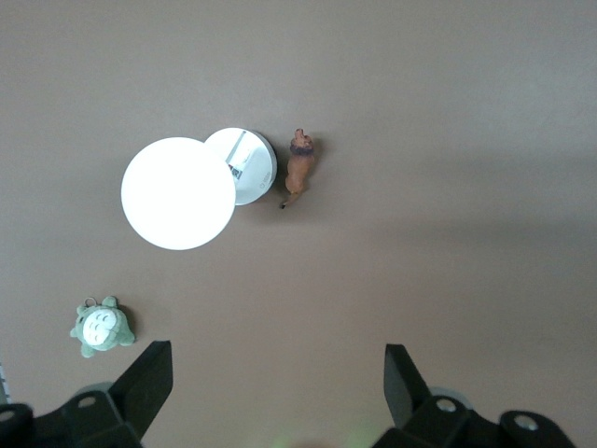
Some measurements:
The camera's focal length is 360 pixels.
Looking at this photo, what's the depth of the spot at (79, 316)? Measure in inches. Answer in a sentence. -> Measured from the camera, the spot at (79, 316) is 26.2 inches away.
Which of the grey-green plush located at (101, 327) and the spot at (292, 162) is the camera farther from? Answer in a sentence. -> Of the grey-green plush located at (101, 327) and the spot at (292, 162), the more distant from the viewpoint is the grey-green plush located at (101, 327).
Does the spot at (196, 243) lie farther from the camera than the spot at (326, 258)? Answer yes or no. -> no
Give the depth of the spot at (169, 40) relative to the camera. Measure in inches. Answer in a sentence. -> The distance between the lens and the spot at (169, 40) is 21.7 inches.
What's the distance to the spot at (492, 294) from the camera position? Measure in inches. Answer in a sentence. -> The camera depth at the spot at (492, 294) is 23.0 inches.
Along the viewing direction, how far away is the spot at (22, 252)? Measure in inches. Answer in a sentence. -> Along the camera's viewing axis, the spot at (22, 252) is 26.6 inches out.
